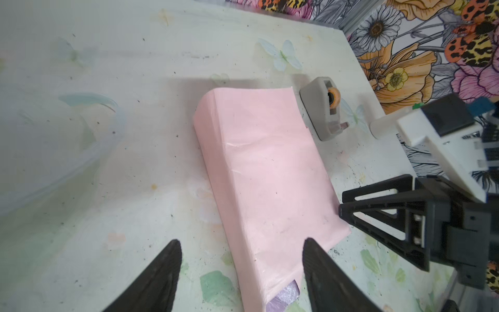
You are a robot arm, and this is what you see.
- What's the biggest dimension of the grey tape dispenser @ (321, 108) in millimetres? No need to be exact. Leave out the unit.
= 115
